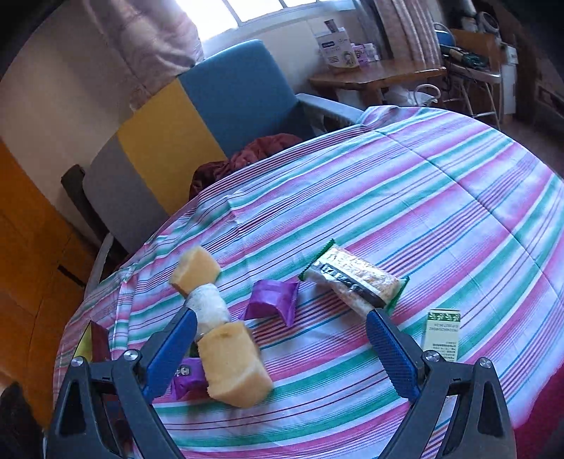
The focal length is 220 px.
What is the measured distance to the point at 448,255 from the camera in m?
0.185

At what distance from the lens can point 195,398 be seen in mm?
201

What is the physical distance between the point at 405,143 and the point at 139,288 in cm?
59.3

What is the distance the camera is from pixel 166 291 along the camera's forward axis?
0.340m

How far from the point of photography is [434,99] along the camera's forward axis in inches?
23.27

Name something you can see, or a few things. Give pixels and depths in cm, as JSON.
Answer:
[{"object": "big yellow sponge block", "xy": [233, 364], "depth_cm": 17.4}]

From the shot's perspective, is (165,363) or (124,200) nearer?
(165,363)

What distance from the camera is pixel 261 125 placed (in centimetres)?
77.5

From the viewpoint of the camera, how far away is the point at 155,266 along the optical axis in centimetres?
40.0

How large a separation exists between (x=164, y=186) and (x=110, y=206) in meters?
0.351

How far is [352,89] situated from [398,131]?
0.447 metres

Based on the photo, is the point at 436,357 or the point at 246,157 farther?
the point at 246,157

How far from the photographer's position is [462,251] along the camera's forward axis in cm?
17.8

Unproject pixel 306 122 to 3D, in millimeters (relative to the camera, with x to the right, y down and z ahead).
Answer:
(108, -520, 796)

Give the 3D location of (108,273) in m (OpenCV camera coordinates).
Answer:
(-0.917, 0.140, 0.883)

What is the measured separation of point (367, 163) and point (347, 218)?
127mm

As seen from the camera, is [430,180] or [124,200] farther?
[124,200]

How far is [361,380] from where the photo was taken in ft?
0.514
